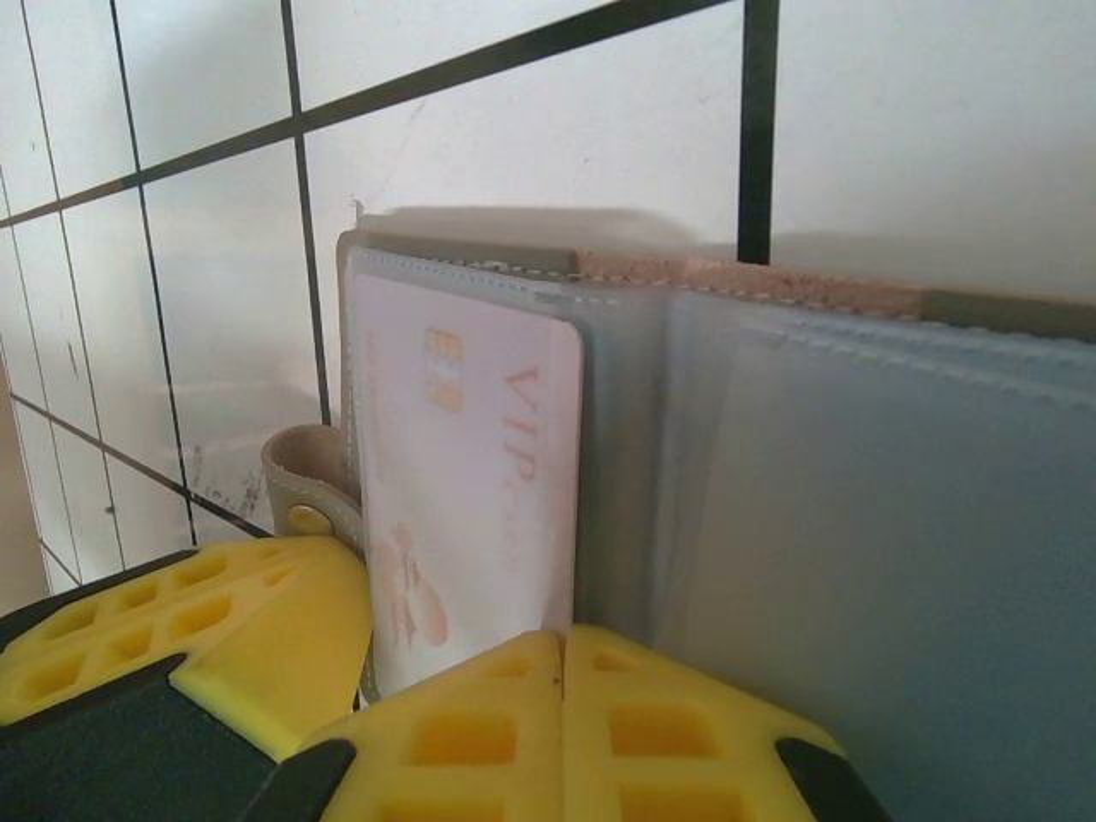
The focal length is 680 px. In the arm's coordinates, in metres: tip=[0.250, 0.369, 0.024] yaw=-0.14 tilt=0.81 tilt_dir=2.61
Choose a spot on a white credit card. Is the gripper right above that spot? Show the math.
White credit card: at (466, 384)
Going straight down, the gripper lands at: (613, 638)
Offset right in the image ~ -0.014 m
Offset up in the image ~ 0.038 m
Image right, in the arm's axes = (cos(yaw), sin(yaw)) = (cos(-0.14), sin(-0.14)) = (0.990, -0.140)
Image up, in the arm's axes = (-sin(yaw), cos(yaw)) = (0.140, 0.990)
Move = offset right * image right + offset up * image up = -0.014 * (0.990, -0.140) + 0.038 * (0.140, 0.990) = (-0.009, 0.040) m
Target = tip + move = (0.250, 0.369) + (-0.009, 0.040) = (0.241, 0.409) m
Length of the move = sqrt((-0.009)**2 + 0.040**2) = 0.041 m
Lined up (within 0.02 m)? 0.041 >= 0.02, so no
